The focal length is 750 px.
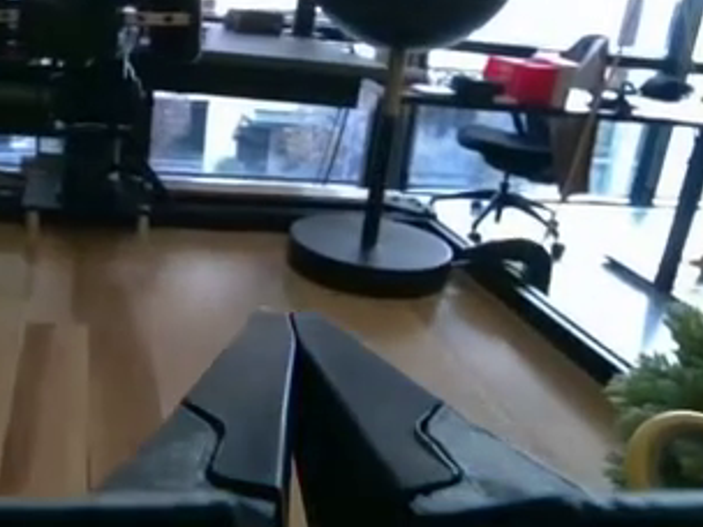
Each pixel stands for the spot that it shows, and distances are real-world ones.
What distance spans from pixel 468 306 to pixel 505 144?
3152 mm

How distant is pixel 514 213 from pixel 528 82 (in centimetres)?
134.6

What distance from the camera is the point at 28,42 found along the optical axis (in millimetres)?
517

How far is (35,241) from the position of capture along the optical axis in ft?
2.146

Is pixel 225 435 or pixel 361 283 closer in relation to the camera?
pixel 225 435

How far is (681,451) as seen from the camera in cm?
32.4

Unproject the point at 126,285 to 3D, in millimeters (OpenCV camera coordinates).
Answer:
(-185, 18, 599)

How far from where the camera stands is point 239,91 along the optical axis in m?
1.037

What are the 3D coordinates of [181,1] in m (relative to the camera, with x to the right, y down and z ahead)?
(-0.128, -0.198, 0.544)

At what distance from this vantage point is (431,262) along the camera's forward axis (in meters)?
0.697

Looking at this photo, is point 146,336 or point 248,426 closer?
point 248,426

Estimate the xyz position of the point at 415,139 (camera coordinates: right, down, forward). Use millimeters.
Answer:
(310, -636, 3917)

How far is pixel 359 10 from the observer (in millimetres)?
600

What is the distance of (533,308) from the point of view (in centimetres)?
67.4

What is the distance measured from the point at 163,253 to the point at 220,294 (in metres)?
0.096

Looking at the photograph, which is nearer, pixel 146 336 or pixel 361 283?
pixel 146 336

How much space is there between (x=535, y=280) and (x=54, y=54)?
0.490 metres

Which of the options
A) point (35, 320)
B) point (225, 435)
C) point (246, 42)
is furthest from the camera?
point (246, 42)

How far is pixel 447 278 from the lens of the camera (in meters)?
0.713

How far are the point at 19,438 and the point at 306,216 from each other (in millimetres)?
451

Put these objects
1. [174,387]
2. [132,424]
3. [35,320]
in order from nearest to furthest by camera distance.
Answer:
[132,424] → [174,387] → [35,320]

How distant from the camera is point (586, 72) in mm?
2891

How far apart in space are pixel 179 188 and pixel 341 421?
0.759m
